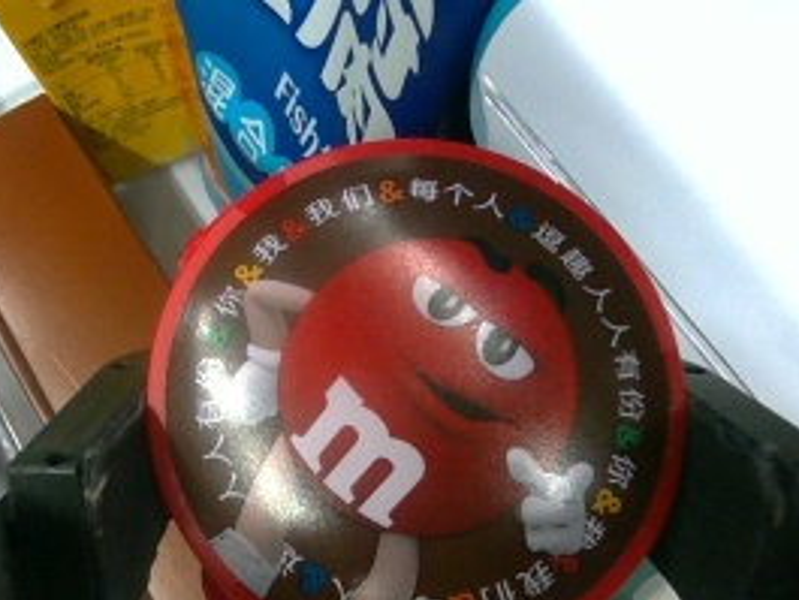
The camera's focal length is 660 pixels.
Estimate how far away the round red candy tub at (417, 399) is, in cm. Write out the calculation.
Physical size ~ 6.6 cm
Opposite edges: (149, 407), (685, 407)
Size in pixels = 685 - 149 = 536 px
Distance from the camera = focal length * physical size / size in pixels = 660 * 6.6 / 536 = 8.1 cm
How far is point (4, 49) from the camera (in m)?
0.274
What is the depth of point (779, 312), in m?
0.241
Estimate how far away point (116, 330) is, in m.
0.180
